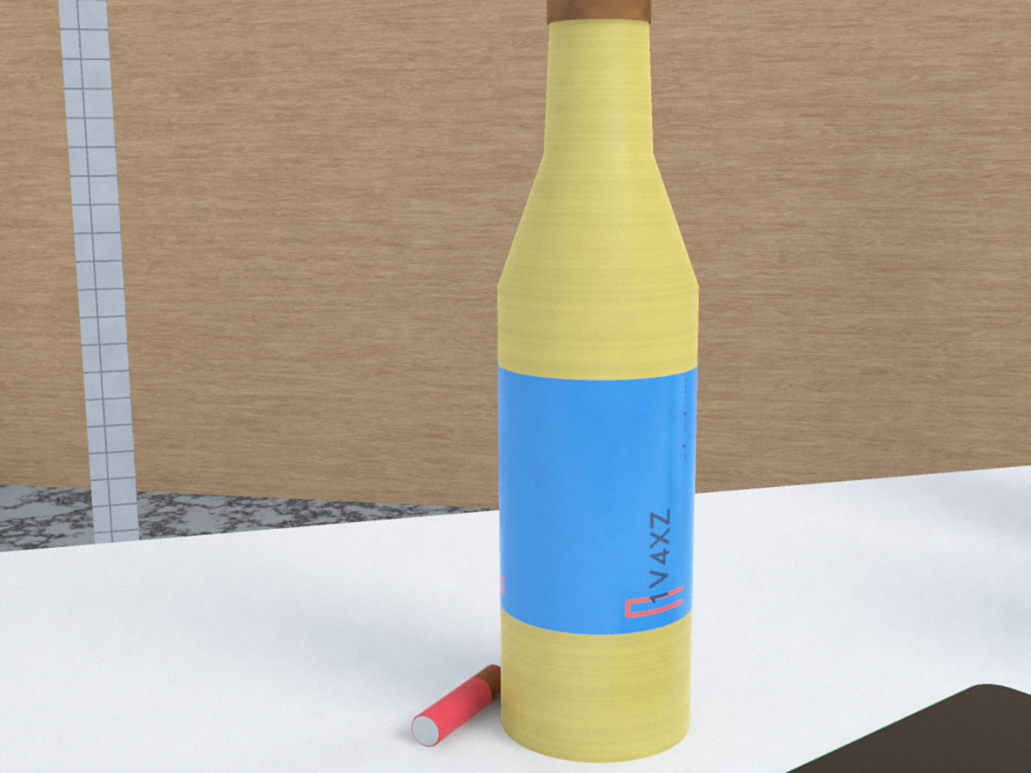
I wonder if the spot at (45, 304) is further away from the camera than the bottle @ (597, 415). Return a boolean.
true
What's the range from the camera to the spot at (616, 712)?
roughly 15.0 inches
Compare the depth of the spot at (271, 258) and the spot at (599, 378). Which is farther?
the spot at (271, 258)
